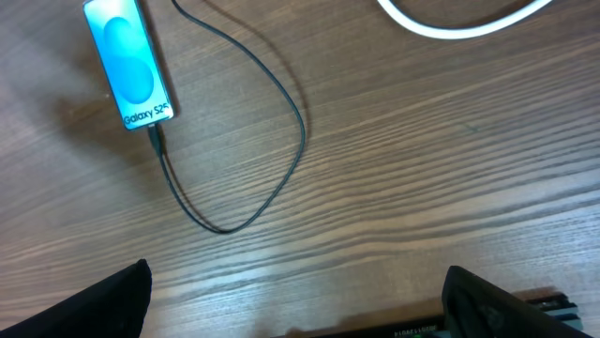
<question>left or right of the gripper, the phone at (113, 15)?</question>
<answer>left</answer>
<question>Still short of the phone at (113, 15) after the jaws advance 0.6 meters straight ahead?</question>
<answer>No</answer>
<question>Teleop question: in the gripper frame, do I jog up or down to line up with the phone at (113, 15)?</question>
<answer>Up</answer>
